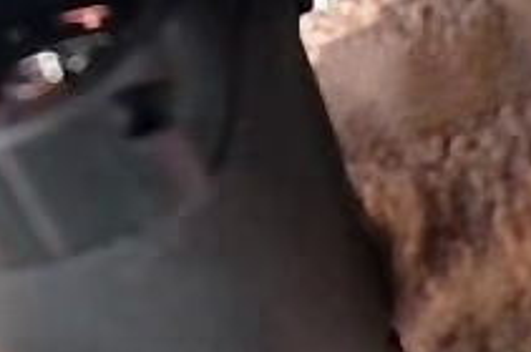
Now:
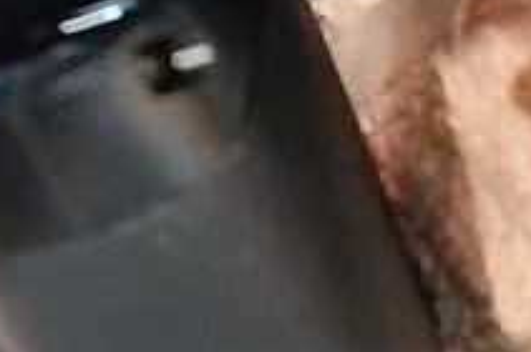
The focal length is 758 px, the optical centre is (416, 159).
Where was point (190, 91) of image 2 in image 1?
moved
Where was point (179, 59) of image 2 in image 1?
moved
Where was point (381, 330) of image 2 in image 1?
on the gripper
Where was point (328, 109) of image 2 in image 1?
on the gripper
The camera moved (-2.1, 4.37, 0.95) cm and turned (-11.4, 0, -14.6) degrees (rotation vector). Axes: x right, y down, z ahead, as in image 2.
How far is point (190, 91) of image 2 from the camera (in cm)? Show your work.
Same point in image 1: it moved, so can't triangulate
Estimated depth ≈ 5.7 cm
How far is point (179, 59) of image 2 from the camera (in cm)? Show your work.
Same point in image 1: it moved, so can't triangulate
Estimated depth ≈ 5.6 cm
